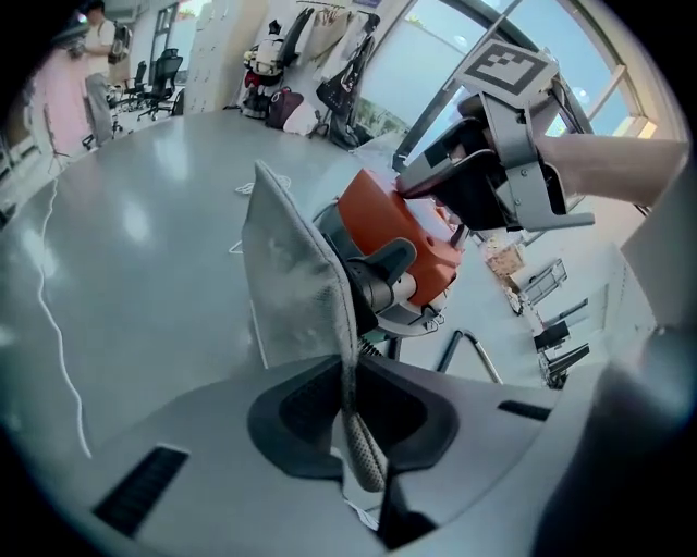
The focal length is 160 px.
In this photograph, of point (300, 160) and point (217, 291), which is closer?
point (217, 291)

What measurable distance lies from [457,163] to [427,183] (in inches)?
1.42

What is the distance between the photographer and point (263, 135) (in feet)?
3.496

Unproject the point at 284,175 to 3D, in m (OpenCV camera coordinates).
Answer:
(-0.369, -0.602, 0.854)

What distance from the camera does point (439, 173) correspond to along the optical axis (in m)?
0.130

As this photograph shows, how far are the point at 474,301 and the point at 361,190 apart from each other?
4.863 ft

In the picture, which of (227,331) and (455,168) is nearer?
(455,168)

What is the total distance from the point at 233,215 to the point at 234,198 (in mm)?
121

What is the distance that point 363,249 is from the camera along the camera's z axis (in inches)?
7.32

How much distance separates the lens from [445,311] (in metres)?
0.914

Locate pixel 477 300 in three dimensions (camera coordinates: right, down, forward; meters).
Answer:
(1.149, 0.208, 1.232)

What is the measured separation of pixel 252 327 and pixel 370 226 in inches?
16.43

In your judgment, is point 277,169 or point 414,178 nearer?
point 414,178

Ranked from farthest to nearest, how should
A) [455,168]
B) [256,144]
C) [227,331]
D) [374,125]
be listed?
[374,125]
[256,144]
[227,331]
[455,168]

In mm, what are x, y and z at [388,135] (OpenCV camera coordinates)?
(483, -1679, 1568)

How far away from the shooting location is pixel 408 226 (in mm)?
161

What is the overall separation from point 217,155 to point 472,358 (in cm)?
196.8

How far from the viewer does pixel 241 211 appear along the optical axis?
59.0cm

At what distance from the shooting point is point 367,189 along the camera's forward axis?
0.182 metres

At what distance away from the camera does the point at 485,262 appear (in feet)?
6.911

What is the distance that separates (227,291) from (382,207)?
480mm

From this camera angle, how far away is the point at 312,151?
48.51 inches

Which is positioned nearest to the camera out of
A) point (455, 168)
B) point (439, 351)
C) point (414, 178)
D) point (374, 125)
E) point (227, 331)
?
point (455, 168)
